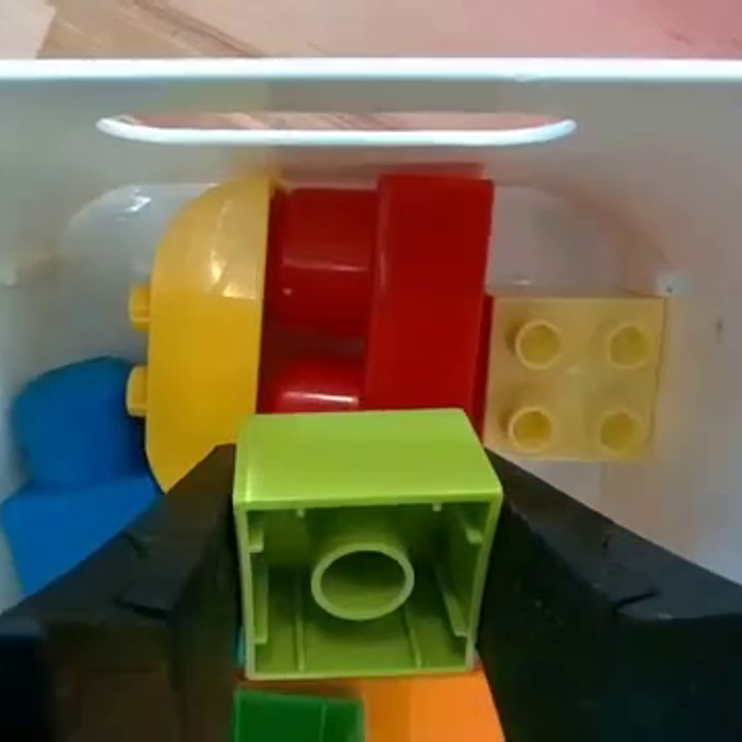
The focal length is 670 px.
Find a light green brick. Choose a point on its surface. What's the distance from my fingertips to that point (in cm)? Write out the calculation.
Where the fingertips would meet: at (363, 483), depth ~ 10.9 cm
Light green brick: at (365, 485), depth ~ 8.2 cm
Ahead = object depth - fingertip depth = 8.2 - 10.9 = -2.7 cm
Right of the fingertips ~ -0.2 cm
Down from the fingertips ~ -0.4 cm
Total distance = sqrt(ahead**2 + right**2 + down**2) = sqrt((-2.7)**2 + (-0.2)**2 + (-0.4)**2) = 2.7 cm
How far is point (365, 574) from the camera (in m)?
0.092
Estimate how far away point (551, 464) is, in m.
0.150
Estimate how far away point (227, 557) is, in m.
0.080
